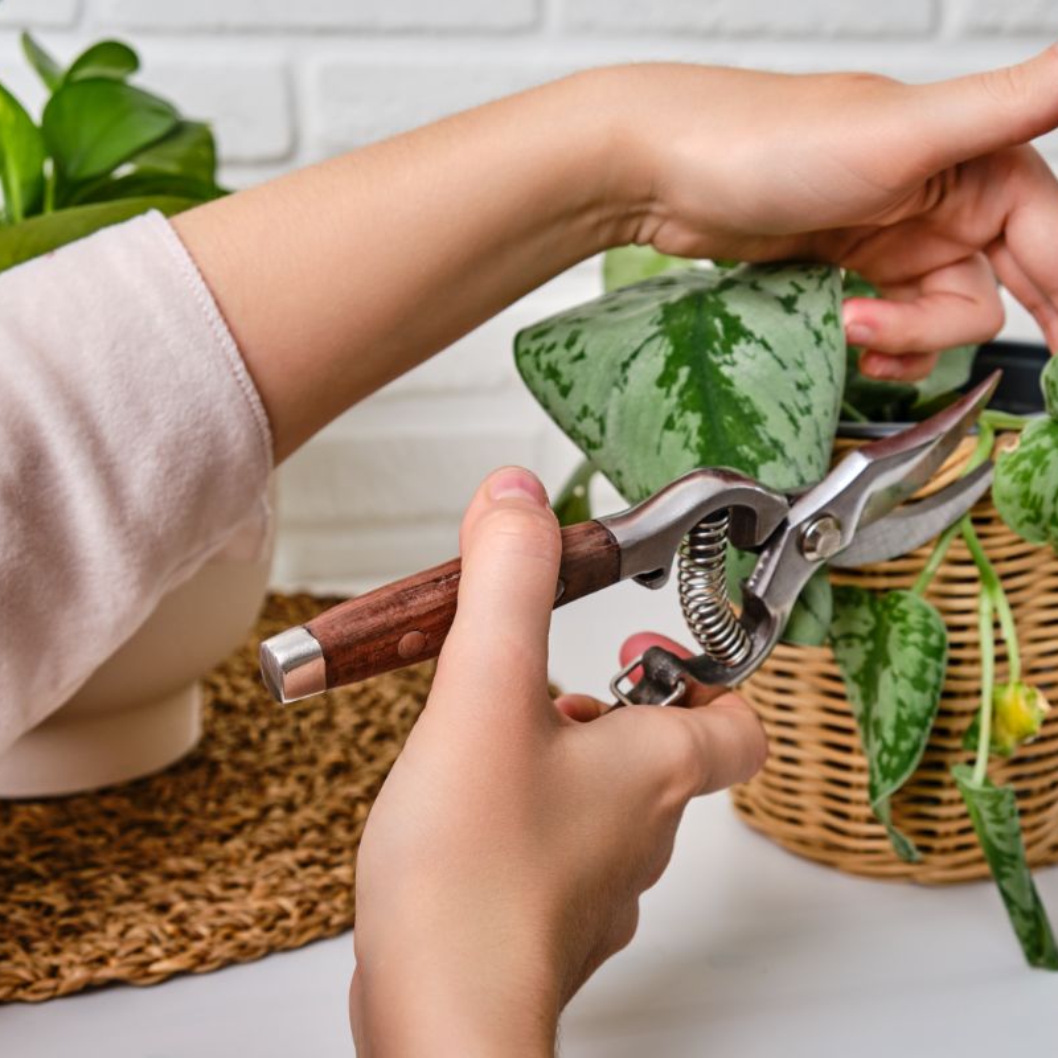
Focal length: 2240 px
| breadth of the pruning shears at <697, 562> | 56 mm. |
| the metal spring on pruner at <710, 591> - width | 11 mm. |
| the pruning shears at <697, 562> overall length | 200 mm. |
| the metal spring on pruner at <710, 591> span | 38 mm. |
